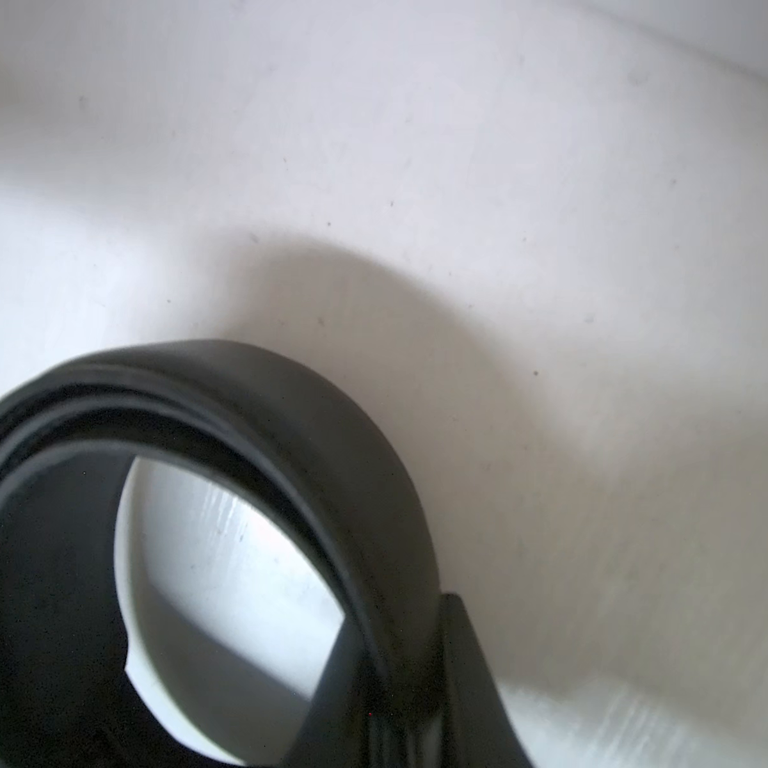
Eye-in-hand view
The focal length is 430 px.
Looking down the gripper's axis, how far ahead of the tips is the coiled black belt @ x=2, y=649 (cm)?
I'd say 0.7 cm.

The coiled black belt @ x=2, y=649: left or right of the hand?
Left, that's it.

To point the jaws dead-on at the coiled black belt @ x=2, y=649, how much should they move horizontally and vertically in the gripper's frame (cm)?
Move the gripper 10.3 cm to the left and 2.0 cm down.

